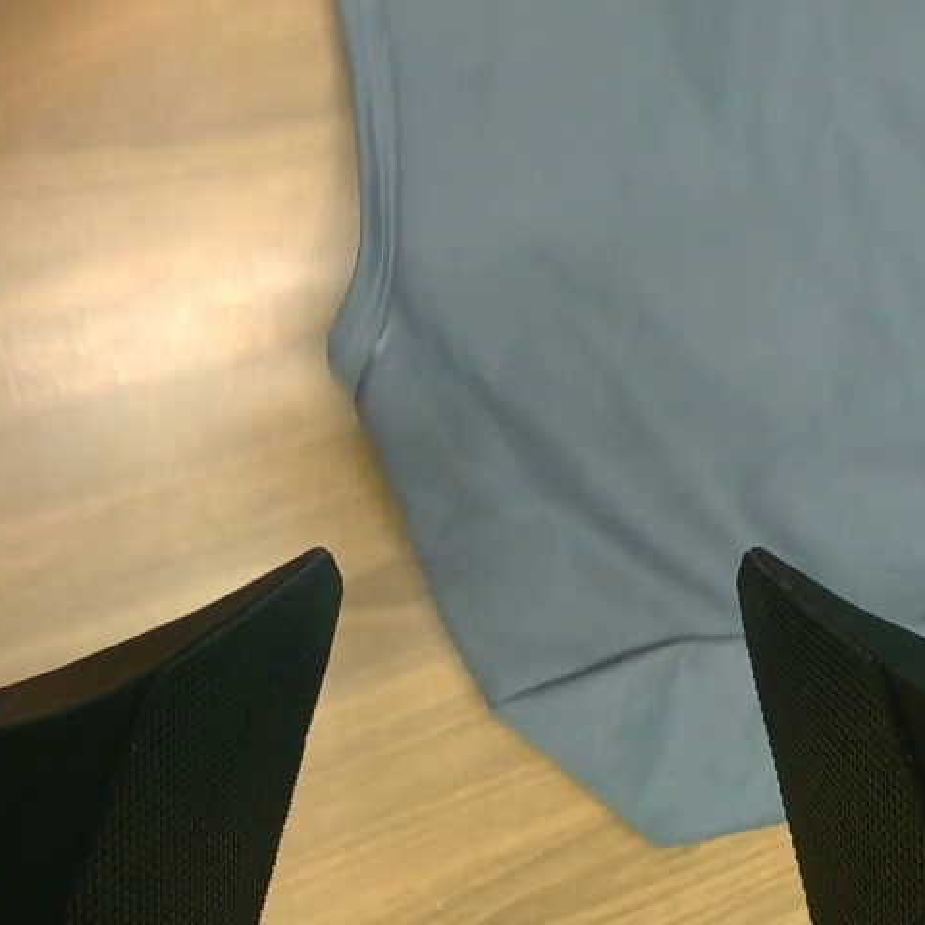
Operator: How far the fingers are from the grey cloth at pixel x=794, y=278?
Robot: 6.1 inches
